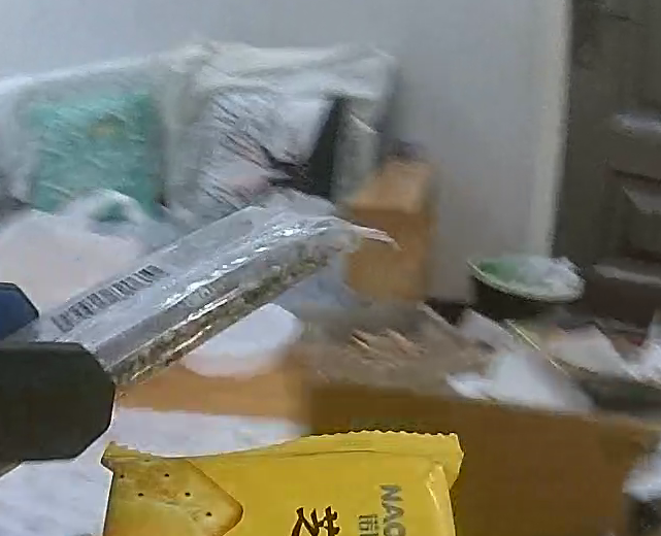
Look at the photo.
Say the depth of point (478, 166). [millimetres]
About 1773 mm from the camera.
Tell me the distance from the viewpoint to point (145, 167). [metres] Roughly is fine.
Its depth is about 1.73 m.
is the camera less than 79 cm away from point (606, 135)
no
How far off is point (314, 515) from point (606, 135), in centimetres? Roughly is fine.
Roughly 202 cm in a straight line.
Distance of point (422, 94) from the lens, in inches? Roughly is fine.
It's 69 in away.
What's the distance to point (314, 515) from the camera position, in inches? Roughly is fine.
Looks like 4 in.
